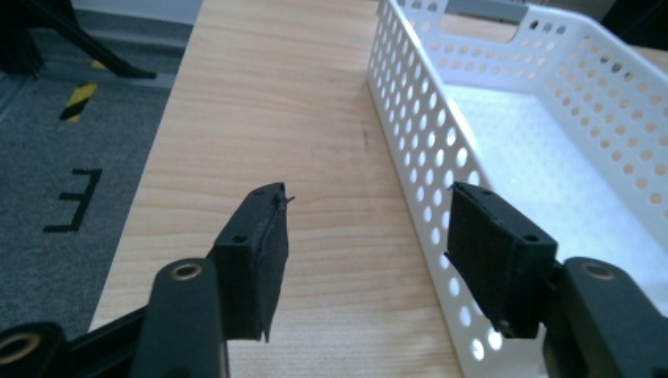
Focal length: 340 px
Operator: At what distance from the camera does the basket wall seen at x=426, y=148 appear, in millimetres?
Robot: approximately 200 millimetres
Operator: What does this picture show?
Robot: A black two-fingered gripper is open above a light wooden table, with one finger by the side of a white plastic basket full of round holes.
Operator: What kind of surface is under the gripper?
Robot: A light wooden tabletop
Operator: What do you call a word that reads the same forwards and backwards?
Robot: A palindrome
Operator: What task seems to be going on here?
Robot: The gripper seems to be about to grasp or move the white basket by its side.
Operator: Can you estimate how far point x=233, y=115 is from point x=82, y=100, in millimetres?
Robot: approximately 1083 millimetres
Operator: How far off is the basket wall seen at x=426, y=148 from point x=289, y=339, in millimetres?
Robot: approximately 127 millimetres
